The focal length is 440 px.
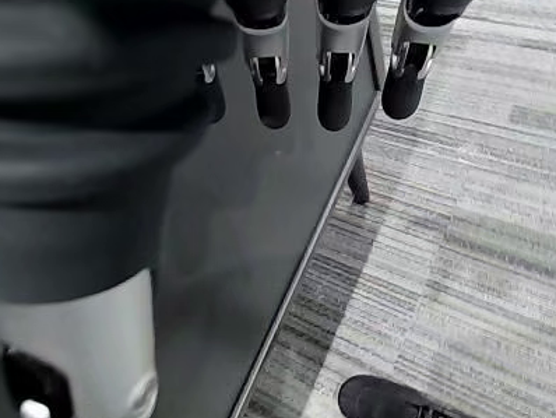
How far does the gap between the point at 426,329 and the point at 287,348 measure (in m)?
0.20

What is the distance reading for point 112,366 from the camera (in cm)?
8.8

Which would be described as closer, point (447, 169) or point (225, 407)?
point (225, 407)

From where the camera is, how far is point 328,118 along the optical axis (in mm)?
199

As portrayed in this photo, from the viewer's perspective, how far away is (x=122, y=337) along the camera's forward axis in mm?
84

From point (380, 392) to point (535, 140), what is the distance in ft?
1.34

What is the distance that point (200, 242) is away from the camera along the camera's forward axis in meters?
0.27

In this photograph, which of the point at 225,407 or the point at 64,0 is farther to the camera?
the point at 225,407

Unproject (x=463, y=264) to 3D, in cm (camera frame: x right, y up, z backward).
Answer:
(25.1, -7.6, -58.4)

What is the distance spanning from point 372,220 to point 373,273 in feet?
0.27

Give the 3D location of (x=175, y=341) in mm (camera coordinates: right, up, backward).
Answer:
(-66, -85, -282)

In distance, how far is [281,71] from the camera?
172 mm

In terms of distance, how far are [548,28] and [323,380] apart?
0.62 m

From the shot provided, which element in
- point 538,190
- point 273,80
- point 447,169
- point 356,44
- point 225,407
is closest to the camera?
point 356,44

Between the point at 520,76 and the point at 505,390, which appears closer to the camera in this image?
the point at 505,390

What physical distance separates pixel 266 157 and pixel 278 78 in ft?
0.43

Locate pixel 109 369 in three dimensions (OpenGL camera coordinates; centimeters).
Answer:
(-3.3, -3.2, -8.8)

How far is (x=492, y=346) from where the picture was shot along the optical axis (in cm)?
53.8

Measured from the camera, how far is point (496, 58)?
0.68 m

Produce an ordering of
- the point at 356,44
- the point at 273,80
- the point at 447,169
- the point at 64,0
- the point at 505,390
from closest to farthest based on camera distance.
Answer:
the point at 64,0 → the point at 356,44 → the point at 273,80 → the point at 505,390 → the point at 447,169

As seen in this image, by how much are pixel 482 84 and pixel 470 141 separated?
0.10 m

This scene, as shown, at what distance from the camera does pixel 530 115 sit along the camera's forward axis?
2.055 feet

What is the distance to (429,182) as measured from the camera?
64.1cm
